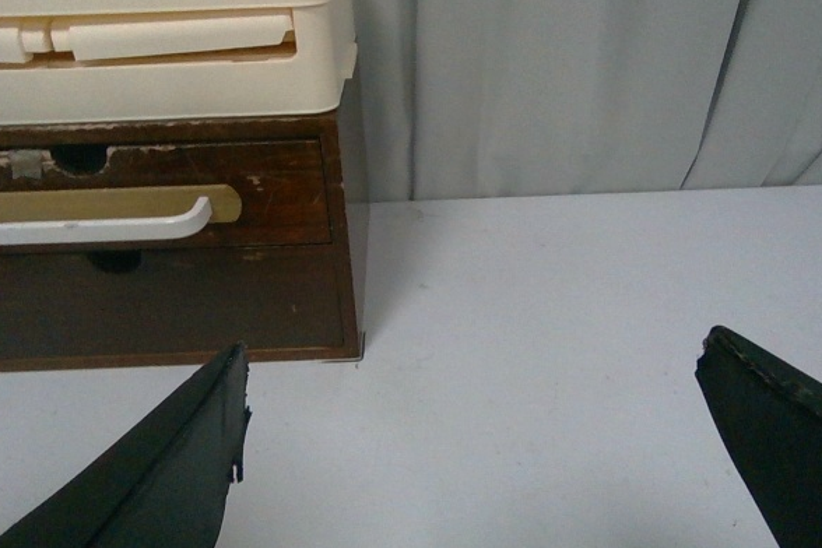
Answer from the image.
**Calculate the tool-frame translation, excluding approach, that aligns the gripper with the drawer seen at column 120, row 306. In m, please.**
Shift 0.233 metres to the left and 0.206 metres down.

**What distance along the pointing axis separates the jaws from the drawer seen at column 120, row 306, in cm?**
26.7 centimetres along the approach axis.

